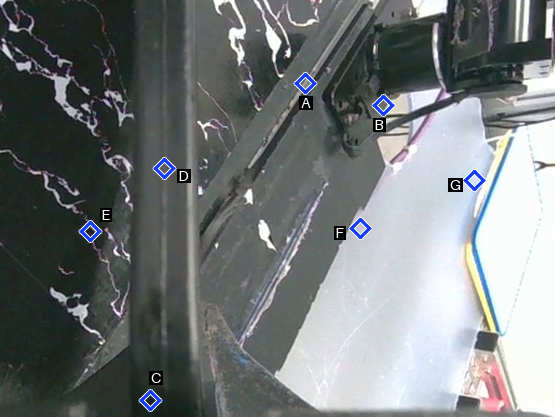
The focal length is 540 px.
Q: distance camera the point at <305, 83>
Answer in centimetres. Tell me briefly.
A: 44.0cm or so.
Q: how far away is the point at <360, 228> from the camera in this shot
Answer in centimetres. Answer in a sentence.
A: Its depth is about 51.2cm.
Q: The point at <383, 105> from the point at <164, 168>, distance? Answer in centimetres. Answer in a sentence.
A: It's about 48.2cm.
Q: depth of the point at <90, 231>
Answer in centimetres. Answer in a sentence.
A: That's 26.7cm.
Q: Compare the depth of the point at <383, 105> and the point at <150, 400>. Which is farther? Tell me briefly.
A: The point at <383, 105>, by depth.
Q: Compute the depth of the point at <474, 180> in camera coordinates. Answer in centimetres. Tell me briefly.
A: 79.1cm from the camera.
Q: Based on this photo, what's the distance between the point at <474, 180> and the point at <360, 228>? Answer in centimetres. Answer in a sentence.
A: That's roughly 34.3cm.
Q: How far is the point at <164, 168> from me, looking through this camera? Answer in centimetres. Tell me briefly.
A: Maybe 6.9cm.
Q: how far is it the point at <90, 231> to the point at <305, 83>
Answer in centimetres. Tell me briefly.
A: Looks like 23.4cm.
